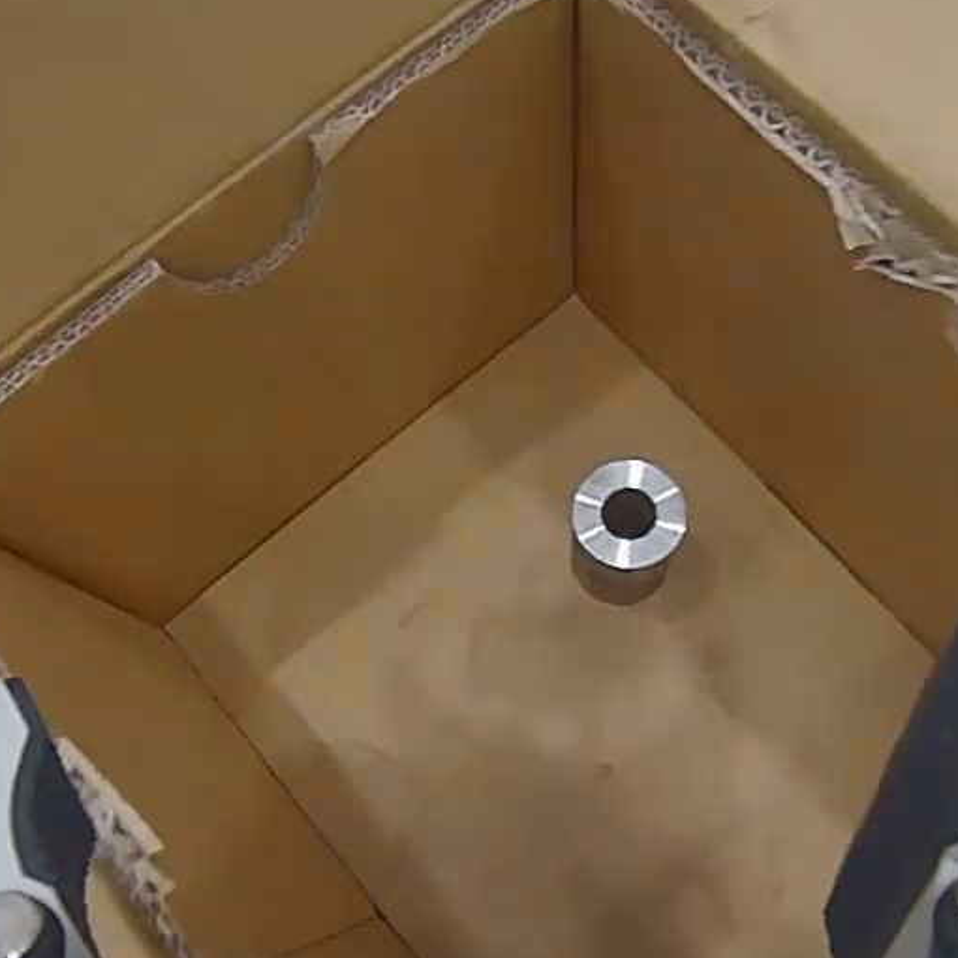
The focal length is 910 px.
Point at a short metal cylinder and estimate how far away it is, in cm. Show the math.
Position in the image: (628, 508)
Edge pixels: (571, 530), (686, 530)
Span in pixels = 686 - 571 = 115 px
True span: about 3.8 cm
Distance = focal length * true span / span in pixels = 910 * 3.8 / 115 = 30.1 cm
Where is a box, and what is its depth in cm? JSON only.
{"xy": [102, 47], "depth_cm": 18.8}
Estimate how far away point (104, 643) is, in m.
0.282
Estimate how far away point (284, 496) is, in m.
0.345
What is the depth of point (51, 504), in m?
0.262
